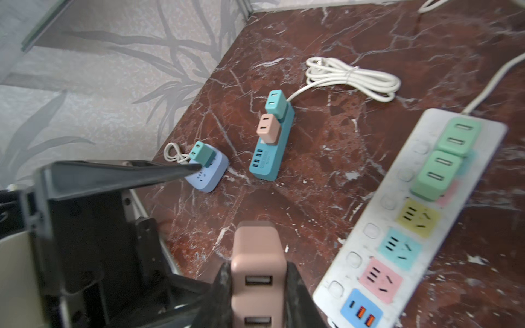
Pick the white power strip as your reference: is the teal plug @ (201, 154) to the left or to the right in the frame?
Left.
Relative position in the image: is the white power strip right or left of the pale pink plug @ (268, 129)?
Right.
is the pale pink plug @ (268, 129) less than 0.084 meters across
Yes.
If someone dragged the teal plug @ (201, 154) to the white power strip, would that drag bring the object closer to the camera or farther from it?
Closer.
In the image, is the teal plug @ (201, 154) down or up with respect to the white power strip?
Up.
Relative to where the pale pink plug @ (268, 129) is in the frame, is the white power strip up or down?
Down.
